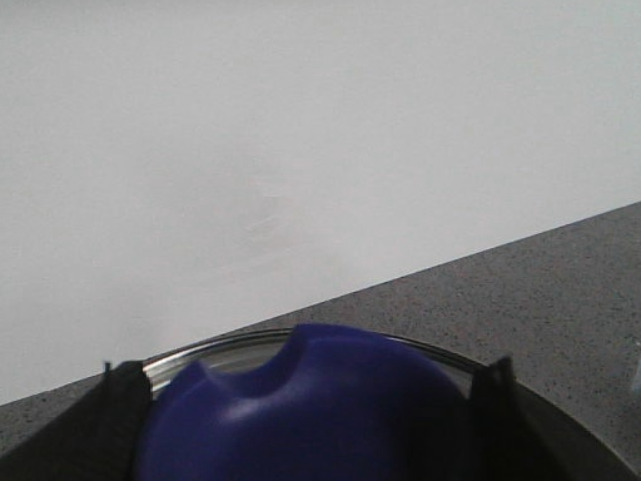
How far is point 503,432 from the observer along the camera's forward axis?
9.1 cm

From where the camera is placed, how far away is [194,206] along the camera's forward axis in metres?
0.39

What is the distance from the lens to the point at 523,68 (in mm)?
470

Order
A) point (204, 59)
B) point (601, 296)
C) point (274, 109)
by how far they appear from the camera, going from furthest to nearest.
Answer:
point (601, 296) → point (274, 109) → point (204, 59)

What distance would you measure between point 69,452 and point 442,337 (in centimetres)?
38.0

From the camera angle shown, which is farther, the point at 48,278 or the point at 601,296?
the point at 601,296

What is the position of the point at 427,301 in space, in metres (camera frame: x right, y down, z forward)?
(0.082, 0.046, 0.472)

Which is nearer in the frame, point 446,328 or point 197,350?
point 197,350

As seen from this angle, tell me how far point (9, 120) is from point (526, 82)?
36.0 centimetres

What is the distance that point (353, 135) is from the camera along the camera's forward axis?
1.383 feet

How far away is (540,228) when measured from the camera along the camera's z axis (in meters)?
0.56

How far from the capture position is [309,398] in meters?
0.10

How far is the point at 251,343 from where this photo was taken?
221 mm

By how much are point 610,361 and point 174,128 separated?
1.053 feet

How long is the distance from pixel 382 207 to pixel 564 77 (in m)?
0.18

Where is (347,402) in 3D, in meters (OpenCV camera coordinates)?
(0.004, 0.027, 0.103)

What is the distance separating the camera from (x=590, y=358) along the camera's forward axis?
1.383 feet

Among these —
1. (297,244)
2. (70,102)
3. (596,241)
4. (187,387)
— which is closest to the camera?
(187,387)

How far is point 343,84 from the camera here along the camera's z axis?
0.40 metres

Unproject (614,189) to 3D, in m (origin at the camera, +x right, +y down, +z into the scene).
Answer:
(0.271, -0.047, 0.578)

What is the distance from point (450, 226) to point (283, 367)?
41.3 cm

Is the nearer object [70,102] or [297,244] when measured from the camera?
[70,102]

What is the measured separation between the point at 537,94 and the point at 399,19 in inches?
5.73
